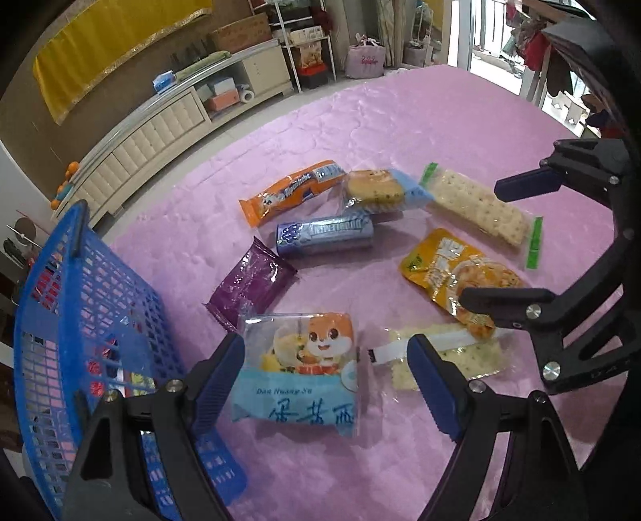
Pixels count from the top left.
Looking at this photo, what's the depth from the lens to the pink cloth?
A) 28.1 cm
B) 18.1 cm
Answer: A
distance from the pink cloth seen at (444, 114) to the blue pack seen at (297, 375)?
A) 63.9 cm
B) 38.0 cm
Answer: B
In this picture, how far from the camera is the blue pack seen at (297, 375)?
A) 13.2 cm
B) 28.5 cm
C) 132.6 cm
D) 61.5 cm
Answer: A
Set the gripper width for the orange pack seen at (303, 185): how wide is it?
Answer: 2.9 cm
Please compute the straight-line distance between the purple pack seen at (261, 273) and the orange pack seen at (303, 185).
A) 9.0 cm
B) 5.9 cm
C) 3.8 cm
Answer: A
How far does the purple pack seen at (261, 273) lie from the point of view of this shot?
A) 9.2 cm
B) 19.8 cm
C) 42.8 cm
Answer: B
